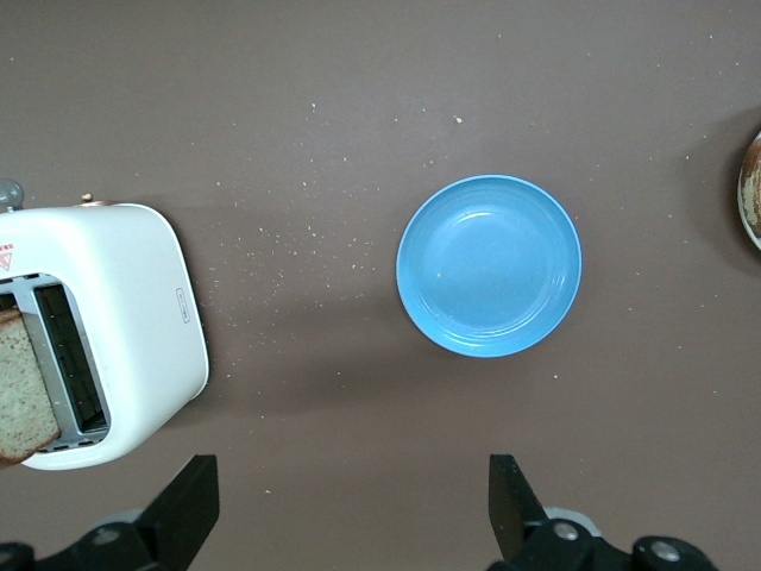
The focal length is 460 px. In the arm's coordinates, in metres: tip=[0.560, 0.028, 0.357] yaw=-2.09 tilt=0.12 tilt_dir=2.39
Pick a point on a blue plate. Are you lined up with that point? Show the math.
Blue plate: at (488, 265)
Going straight down, the gripper lands at: (384, 278)
Error right in the image ≈ 0.116 m
Error up in the image ≈ 0.013 m
Image right, in the arm's axes = (cos(yaw), sin(yaw)) = (cos(-2.09), sin(-2.09)) = (-0.496, -0.868)
Image up, in the arm's axes = (-sin(yaw), cos(yaw)) = (0.868, -0.496)
Move = error right × image right + error up × image up = 0.116 × (-0.496, -0.868) + 0.013 × (0.868, -0.496) = (-0.046, -0.107) m
Goal = tip + move = (0.560, 0.028) + (-0.046, -0.107) = (0.514, -0.079) m
Length of the move = √((-0.046)² + (-0.107)²) = 0.116 m
Lined up (within 0.02 m)? 0.116 ≥ 0.02, so no
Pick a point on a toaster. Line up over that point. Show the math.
Toaster: at (114, 333)
Going straight down, the gripper lands at: (384, 278)
Error right in the image ≈ -0.216 m
Error up in the image ≈ -0.013 m
Image right, in the arm's axes = (cos(yaw), sin(yaw)) = (cos(-2.09), sin(-2.09)) = (-0.496, -0.868)
Image up, in the arm's axes = (-sin(yaw), cos(yaw)) = (0.868, -0.496)
Move = error right × image right + error up × image up = -0.216 × (-0.496, -0.868) + (-0.013) × (0.868, -0.496) = (0.096, 0.194) m
Goal = tip + move = (0.560, 0.028) + (0.096, 0.194) = (0.656, 0.222) m
Length of the move = √(0.096² + 0.194²) = 0.216 m
Lined up before moving (within 0.02 m)? 0.216 ≥ 0.02, so no
